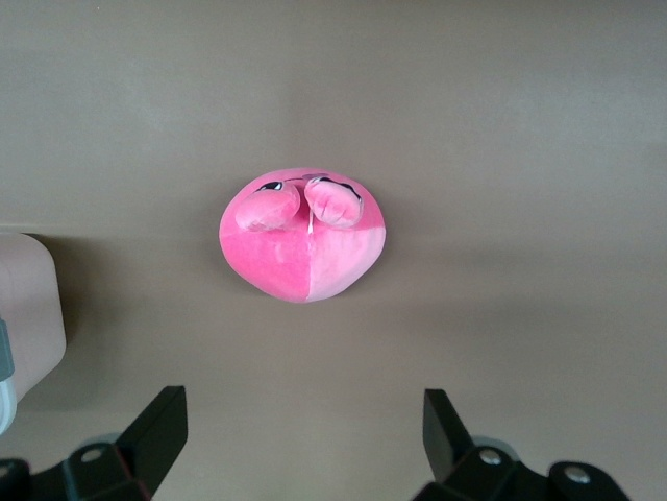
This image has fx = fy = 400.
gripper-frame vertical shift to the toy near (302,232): up 5.2 centimetres
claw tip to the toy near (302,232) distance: 23.8 centimetres
